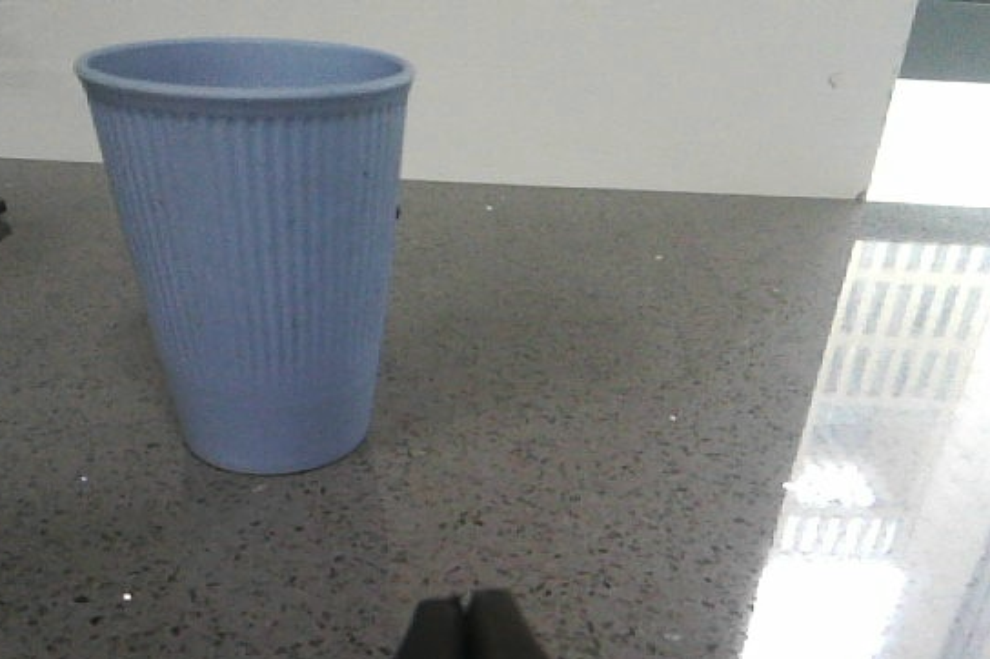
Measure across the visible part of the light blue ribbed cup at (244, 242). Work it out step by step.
Physical size ~ 12.4 cm
Edges: (244, 39), (244, 470)
Size in pixels = 470 - 39 = 431 px
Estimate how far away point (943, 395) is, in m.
0.322
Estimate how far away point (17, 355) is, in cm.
31.5
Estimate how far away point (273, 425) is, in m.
0.239
